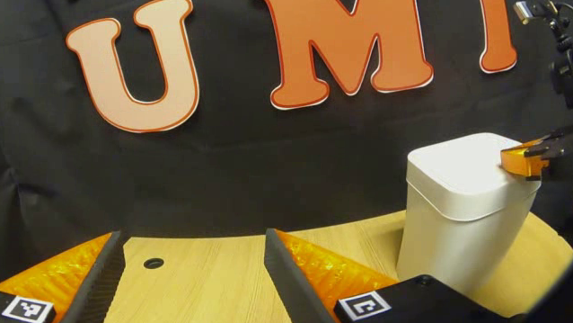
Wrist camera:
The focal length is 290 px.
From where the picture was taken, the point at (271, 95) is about 19.8 inches away.
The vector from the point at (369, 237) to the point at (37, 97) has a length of 32.8 inches.
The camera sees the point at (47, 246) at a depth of 22.4 inches.
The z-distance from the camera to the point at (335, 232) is 24.6 inches.
